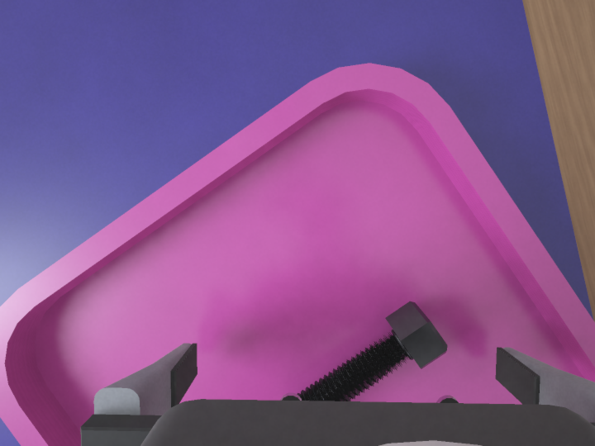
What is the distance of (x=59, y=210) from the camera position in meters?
0.14

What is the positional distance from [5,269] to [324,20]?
15.1 cm

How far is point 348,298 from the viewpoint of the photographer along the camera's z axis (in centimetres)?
14.0

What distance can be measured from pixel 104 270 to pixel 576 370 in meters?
0.17

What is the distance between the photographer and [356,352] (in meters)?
0.14

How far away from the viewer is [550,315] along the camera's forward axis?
0.13 meters

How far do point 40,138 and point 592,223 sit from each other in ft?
0.67

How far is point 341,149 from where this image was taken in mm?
138

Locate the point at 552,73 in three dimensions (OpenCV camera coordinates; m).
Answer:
(0.091, -0.054, 0.138)

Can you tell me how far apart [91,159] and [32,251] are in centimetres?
4.2

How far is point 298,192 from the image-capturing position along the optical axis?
13.9cm

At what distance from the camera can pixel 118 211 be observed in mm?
144

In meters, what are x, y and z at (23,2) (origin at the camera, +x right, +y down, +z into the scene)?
(-0.100, -0.080, 0.141)

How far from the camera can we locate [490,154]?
0.457ft

